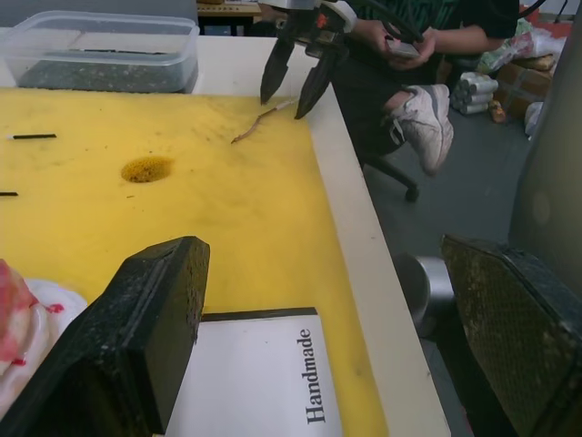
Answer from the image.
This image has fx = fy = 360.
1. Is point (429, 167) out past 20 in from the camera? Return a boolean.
true
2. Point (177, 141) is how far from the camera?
about 33.1 cm
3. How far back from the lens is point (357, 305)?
about 22.8 cm
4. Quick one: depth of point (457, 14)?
about 90.9 cm
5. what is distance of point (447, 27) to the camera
about 92.1 cm
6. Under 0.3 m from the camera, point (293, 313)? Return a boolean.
true
